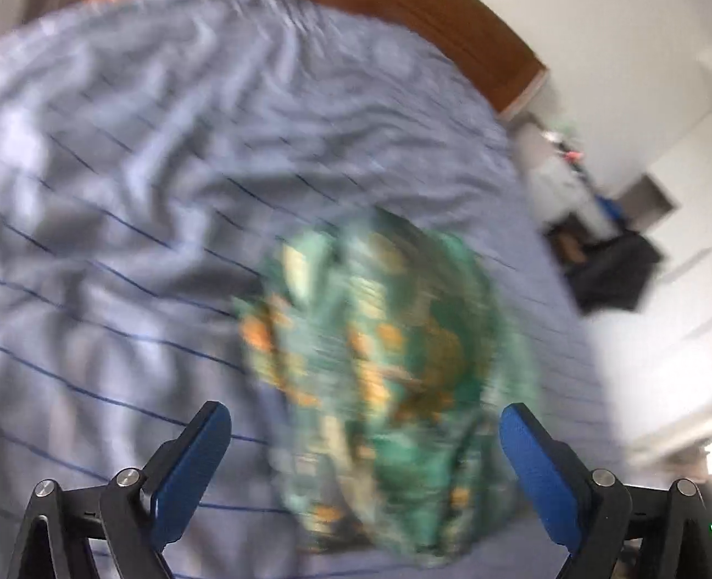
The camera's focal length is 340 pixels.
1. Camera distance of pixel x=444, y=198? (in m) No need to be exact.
0.7
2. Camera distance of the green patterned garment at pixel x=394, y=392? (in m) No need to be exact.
0.2
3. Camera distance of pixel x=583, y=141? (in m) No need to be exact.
1.8
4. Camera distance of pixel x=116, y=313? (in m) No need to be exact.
0.2
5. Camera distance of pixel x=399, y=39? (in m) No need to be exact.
1.1
